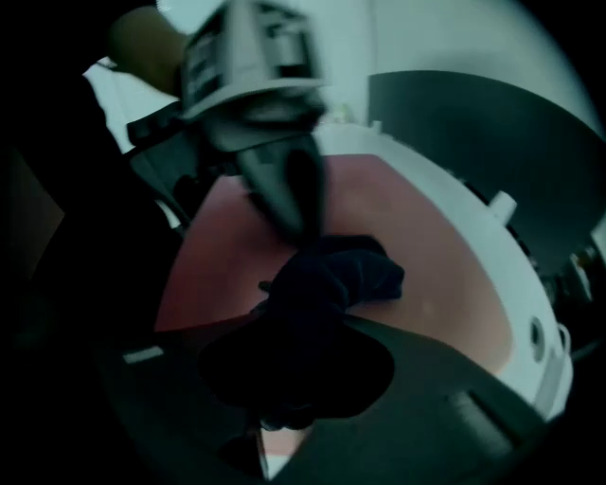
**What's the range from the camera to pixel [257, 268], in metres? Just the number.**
0.143

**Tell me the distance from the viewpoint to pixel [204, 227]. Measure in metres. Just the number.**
0.197

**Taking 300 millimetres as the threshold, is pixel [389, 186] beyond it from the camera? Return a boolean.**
False

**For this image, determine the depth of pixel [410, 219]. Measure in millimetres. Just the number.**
164

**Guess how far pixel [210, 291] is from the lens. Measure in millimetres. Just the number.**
130

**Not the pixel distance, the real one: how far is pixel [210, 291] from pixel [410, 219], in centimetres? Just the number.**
25.5

